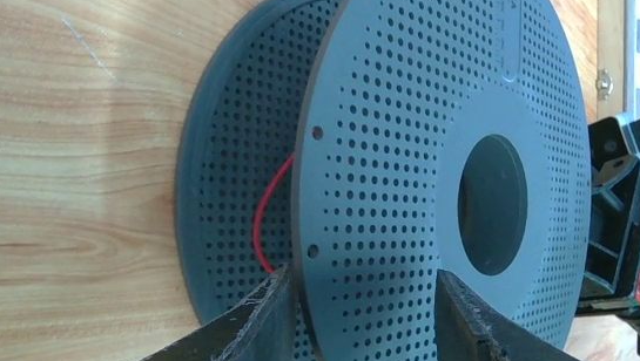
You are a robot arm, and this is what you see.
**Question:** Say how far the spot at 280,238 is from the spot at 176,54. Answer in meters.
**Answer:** approx. 0.075 meters

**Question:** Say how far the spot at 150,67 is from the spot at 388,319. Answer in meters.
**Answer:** approx. 0.110 meters

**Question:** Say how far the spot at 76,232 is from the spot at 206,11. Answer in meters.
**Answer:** approx. 0.086 meters

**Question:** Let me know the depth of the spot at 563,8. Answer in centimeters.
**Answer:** approx. 38.7 centimeters

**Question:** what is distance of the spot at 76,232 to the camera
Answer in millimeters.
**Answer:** approx. 154 millimeters

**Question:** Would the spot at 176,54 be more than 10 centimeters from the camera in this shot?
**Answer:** yes

